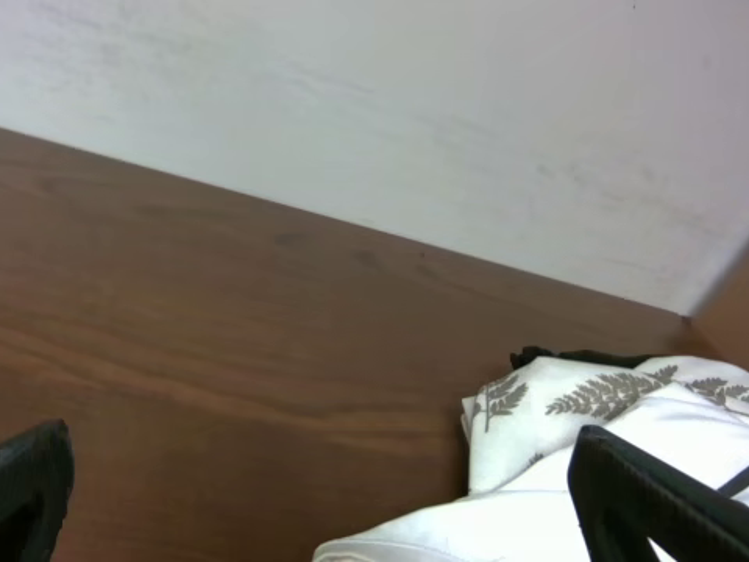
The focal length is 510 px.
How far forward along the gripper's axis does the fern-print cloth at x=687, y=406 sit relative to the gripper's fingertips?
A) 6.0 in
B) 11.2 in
A)
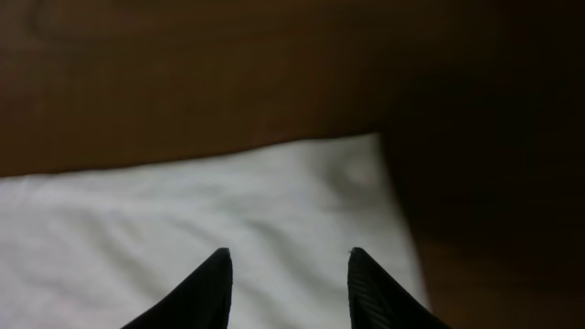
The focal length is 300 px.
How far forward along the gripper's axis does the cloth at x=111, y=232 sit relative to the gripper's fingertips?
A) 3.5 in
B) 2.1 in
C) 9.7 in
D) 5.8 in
A)
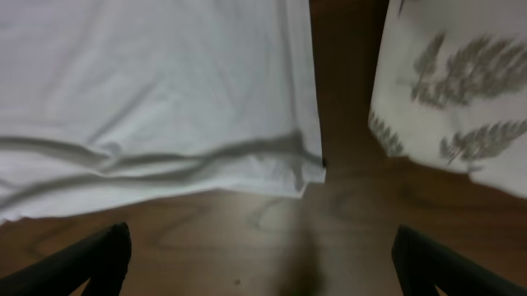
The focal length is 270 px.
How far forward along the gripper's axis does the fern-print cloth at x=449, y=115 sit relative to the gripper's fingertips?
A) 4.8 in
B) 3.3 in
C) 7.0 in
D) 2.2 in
A)
